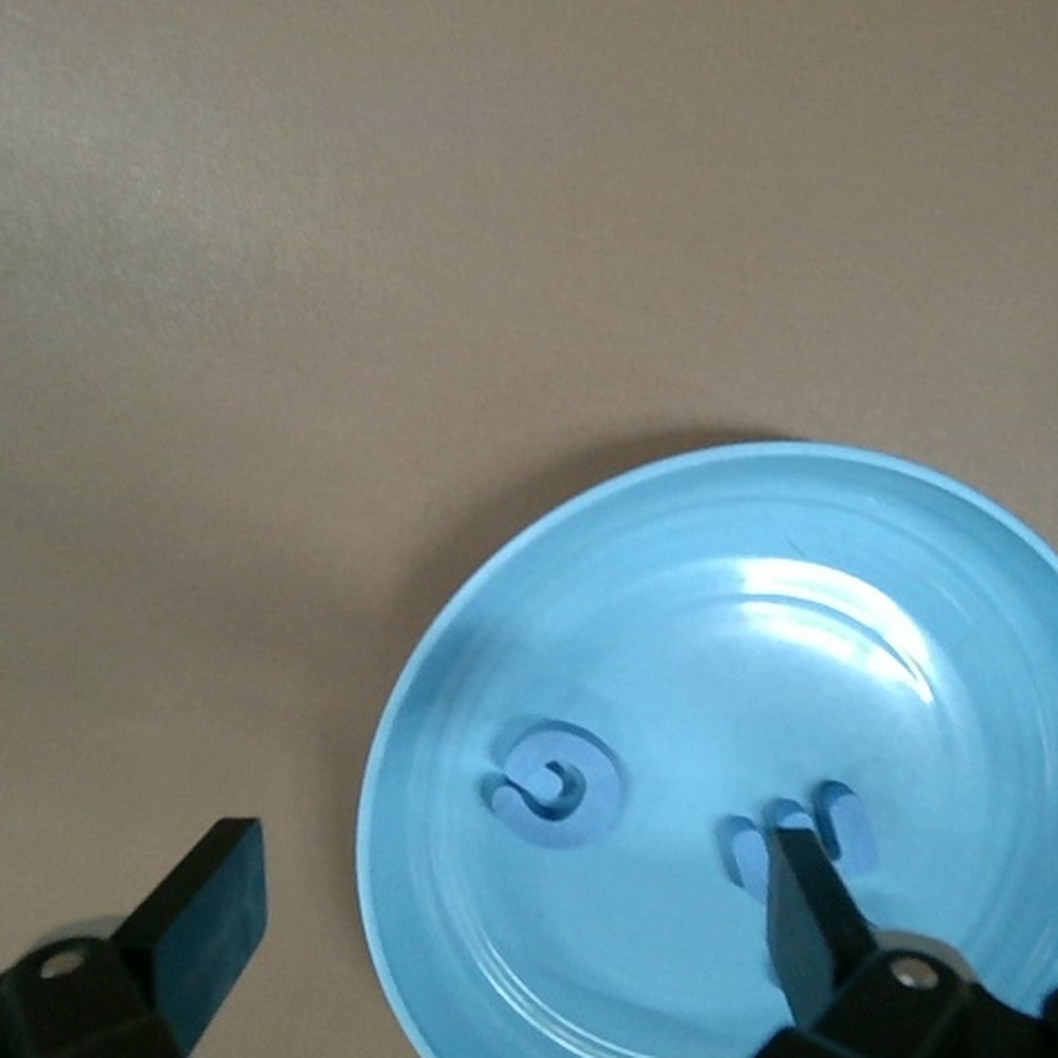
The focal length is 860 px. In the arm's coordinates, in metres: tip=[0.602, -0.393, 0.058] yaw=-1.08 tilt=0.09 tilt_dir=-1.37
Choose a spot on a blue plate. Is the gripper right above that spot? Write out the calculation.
Blue plate: at (750, 626)
Going straight down, the gripper lands at: (513, 761)
Offset right in the image ≈ 0.063 m
Offset up in the image ≈ 0.032 m
Image right, in the arm's axes = (cos(yaw), sin(yaw)) = (cos(-1.08), sin(-1.08)) = (0.471, -0.882)
Image up, in the arm's axes = (-sin(yaw), cos(yaw)) = (0.882, 0.471)
Move = offset right × image right + offset up × image up = 0.063 × (0.471, -0.882) + 0.032 × (0.882, 0.471) = (0.058, -0.040) m
Goal = tip + move = (0.602, -0.393) + (0.058, -0.040) = (0.660, -0.433) m
Distance to move = √(0.058² + (-0.040)²) = 0.070 m
Lined up (within 0.02 m)? 0.070 ≥ 0.02, so no
